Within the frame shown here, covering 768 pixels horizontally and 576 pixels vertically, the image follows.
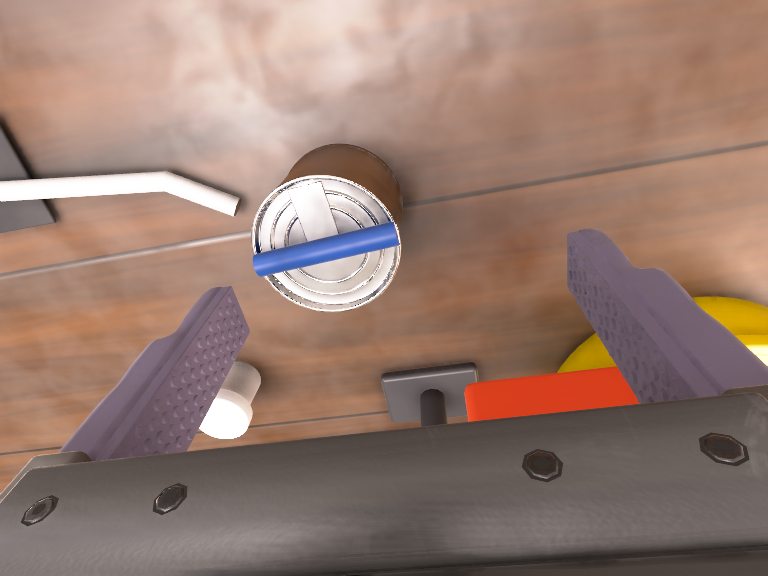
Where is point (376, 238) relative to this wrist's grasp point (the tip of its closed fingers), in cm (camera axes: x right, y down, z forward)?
(-0.7, -1.8, 2.3)

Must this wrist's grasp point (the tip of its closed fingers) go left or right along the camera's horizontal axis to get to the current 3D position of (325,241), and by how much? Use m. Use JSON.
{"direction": "left", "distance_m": 0.027}

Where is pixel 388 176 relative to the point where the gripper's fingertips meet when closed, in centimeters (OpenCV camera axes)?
(-0.2, -5.2, 6.0)

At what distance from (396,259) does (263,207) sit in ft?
0.19

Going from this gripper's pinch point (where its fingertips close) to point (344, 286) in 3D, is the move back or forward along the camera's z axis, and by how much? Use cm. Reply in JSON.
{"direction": "forward", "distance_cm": 4.5}

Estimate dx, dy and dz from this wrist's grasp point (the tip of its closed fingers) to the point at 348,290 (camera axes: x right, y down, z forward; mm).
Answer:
(-20, 2, 45)

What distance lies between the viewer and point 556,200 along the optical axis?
0.23m

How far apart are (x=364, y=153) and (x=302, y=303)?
77mm

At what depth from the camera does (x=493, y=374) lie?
283mm

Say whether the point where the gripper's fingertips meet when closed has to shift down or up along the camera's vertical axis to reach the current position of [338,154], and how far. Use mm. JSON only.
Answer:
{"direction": "up", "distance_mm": 59}

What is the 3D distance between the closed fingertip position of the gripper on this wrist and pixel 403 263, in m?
0.10

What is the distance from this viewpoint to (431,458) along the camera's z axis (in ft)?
0.20

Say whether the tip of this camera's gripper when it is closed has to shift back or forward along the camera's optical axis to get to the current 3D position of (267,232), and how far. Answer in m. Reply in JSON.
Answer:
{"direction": "forward", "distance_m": 0.034}

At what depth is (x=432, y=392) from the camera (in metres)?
0.28

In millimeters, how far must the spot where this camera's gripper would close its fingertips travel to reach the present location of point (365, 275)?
44

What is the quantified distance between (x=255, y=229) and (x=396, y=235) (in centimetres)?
5.7

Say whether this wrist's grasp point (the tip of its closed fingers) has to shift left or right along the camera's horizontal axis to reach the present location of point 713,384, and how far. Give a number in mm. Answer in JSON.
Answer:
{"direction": "right", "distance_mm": 52}

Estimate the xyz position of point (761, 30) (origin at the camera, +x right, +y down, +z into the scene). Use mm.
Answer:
(156, -106, 186)

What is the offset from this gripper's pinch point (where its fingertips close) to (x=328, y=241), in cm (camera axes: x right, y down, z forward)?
(-2.6, -1.8, 2.7)

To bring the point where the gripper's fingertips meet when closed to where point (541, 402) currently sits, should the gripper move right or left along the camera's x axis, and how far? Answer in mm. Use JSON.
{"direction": "right", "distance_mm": 67}
